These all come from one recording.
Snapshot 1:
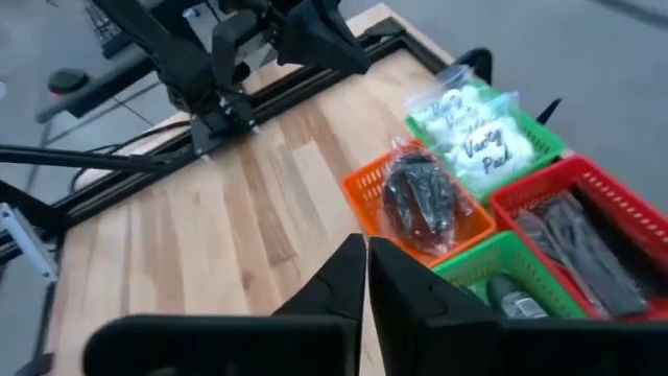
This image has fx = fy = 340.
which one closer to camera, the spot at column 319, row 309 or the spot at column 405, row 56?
the spot at column 319, row 309
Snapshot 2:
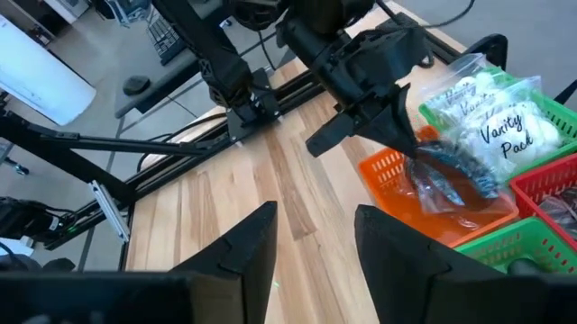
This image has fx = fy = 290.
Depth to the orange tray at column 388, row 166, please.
0.413 meters
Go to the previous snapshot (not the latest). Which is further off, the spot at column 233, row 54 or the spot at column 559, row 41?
the spot at column 559, row 41
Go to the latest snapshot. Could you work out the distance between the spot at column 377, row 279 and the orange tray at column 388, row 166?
0.349 meters
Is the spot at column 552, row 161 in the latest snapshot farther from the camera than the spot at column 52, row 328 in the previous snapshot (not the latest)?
no
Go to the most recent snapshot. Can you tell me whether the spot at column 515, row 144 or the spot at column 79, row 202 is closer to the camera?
the spot at column 515, row 144
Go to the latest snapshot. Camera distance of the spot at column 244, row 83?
0.578 meters
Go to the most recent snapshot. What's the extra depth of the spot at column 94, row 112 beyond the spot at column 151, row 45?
2.566 meters
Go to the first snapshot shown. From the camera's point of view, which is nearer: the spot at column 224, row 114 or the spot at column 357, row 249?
the spot at column 357, row 249
